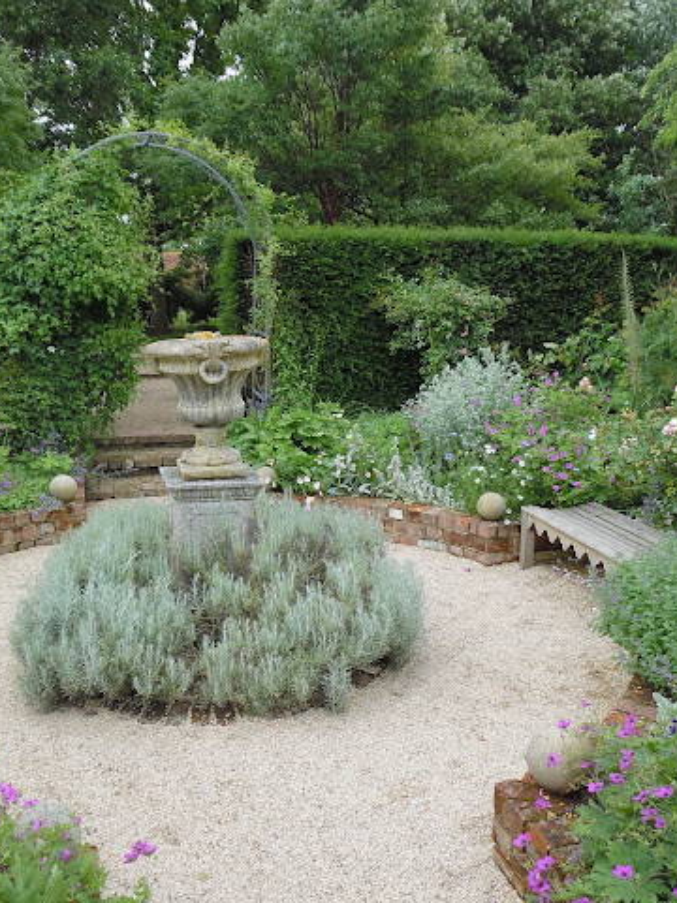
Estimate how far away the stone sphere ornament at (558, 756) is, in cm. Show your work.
Edge pixels: (559, 725), (560, 795)
True span ≈ 20.5 cm
Apparent span = √((560 - 559)² + (795 - 725)²) = 70 px
Focal length ≈ 820 px
Distance from the camera = focal length × true span / apparent span = 820 × 20.5 / 70 = 240.1 cm
